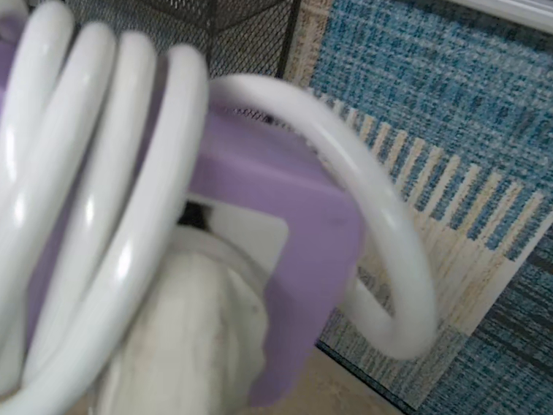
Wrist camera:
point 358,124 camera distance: 0.485 metres
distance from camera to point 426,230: 0.497 metres
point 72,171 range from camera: 0.068 metres
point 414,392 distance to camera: 0.570 metres
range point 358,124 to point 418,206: 0.086 metres
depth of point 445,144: 0.456 metres
